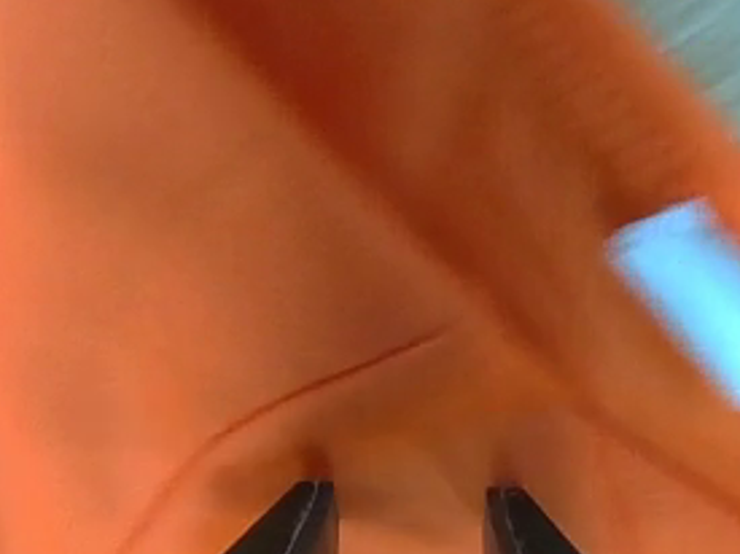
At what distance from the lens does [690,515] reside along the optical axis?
0.483 feet

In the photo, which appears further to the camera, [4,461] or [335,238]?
[4,461]

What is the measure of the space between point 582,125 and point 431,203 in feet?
0.072

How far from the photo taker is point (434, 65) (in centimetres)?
13.4

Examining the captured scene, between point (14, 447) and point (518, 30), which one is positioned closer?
point (518, 30)

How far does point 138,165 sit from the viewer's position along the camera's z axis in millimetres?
153

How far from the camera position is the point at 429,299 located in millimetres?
145

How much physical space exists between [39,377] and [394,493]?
0.061 metres

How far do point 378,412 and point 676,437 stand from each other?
44mm

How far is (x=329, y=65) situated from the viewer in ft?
0.461

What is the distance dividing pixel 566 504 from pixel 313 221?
0.055 m

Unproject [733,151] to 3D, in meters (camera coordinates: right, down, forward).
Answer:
(0.043, -0.015, 0.125)

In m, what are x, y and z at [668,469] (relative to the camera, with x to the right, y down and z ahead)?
(0.042, 0.027, 0.145)

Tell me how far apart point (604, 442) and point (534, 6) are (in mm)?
60

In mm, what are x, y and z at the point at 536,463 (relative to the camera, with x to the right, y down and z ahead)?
(25, 28, 153)

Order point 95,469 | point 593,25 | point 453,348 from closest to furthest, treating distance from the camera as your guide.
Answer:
point 593,25
point 453,348
point 95,469

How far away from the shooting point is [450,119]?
0.439ft

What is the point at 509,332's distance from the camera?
13.9cm

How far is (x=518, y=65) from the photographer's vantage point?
12.9cm

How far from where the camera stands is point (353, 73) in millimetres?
139

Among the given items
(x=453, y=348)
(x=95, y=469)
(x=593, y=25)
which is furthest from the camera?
(x=95, y=469)

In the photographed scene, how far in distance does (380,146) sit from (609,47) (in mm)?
33
